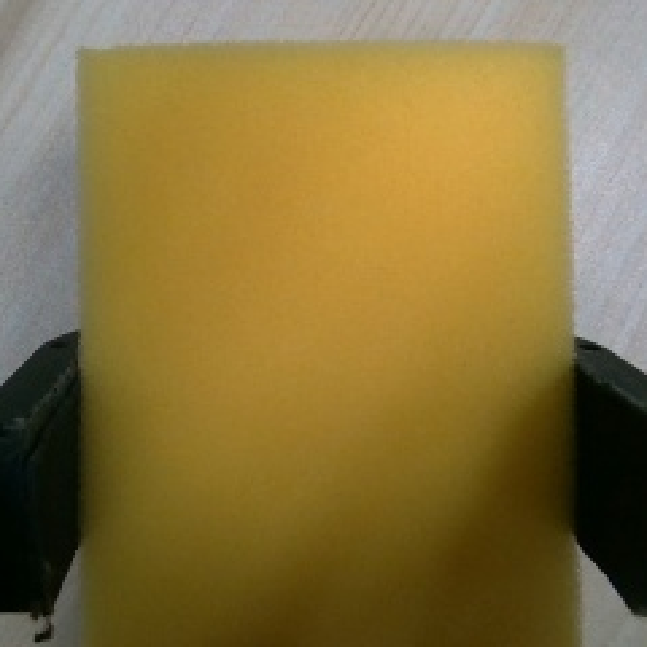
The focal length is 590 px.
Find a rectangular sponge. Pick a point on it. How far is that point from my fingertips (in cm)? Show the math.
Where the fingertips would meet: pixel (314, 362), depth ≈ 11.4 cm
Rectangular sponge: pixel (324, 225), depth ≈ 7.0 cm
Forward = object depth - fingertip depth = 7.0 - 11.4 = -4.4 cm
Right of the fingertips ≈ -0.2 cm
Down from the fingertips ≈ -1.9 cm
Total distance = sqrt(forward^2 + right^2 + down^2) = sqrt((-4.4)^2 + (-0.2)^2 + (-1.9)^2) = 4.8 cm
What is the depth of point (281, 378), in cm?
7.1
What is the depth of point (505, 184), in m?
0.07
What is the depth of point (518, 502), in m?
0.07
